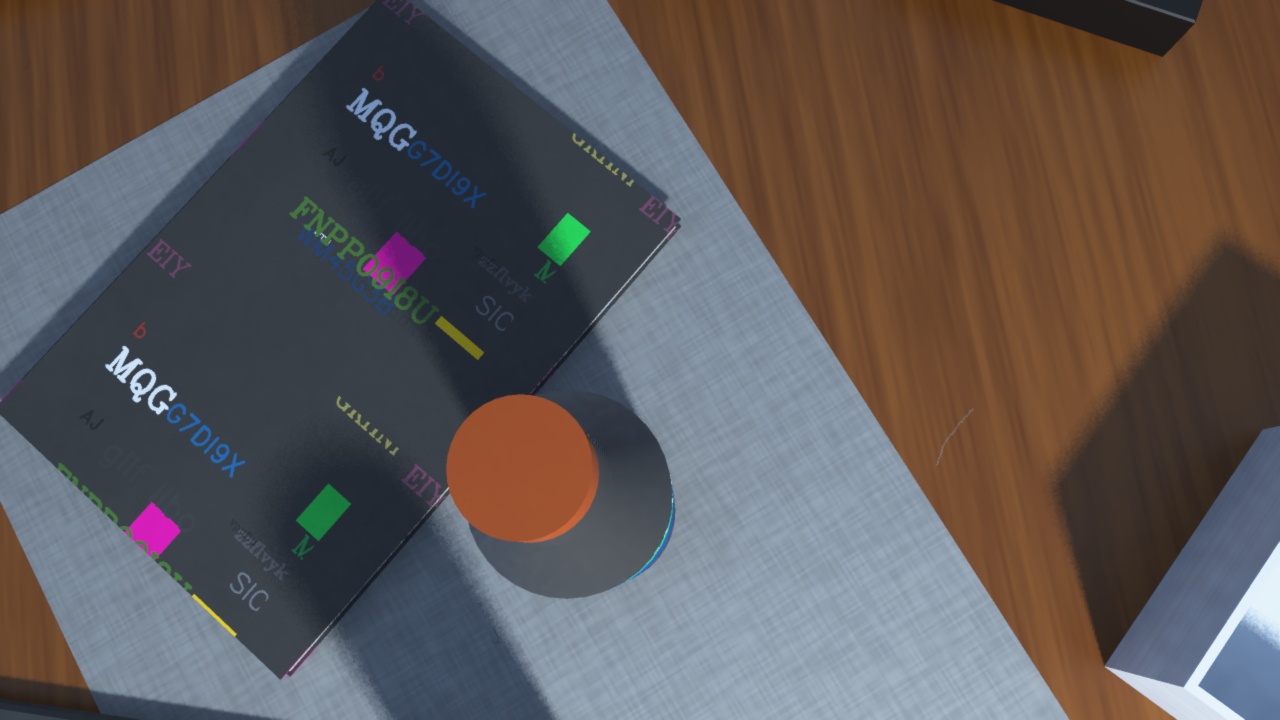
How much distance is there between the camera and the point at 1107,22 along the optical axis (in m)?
0.46

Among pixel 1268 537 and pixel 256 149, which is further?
pixel 256 149

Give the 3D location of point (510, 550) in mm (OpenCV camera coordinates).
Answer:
(-34, 50, 284)

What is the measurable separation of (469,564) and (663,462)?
0.544 feet

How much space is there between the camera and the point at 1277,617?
1.402 feet

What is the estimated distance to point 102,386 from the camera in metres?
0.45

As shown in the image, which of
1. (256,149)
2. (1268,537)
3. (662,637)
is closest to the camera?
(1268,537)

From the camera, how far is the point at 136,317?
459mm

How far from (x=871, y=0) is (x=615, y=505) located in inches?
12.11

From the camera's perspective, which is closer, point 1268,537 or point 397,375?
point 1268,537

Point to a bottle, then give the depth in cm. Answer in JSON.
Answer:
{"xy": [560, 484], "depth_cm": 22.0}

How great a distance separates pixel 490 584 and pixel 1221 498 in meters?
0.30

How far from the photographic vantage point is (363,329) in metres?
0.45

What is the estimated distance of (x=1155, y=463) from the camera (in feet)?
1.45

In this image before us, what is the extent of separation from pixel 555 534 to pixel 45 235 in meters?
0.36

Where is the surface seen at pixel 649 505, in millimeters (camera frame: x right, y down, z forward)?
(3, 40, 295)

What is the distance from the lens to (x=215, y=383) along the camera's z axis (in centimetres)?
45.2

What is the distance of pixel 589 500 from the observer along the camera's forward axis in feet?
0.75
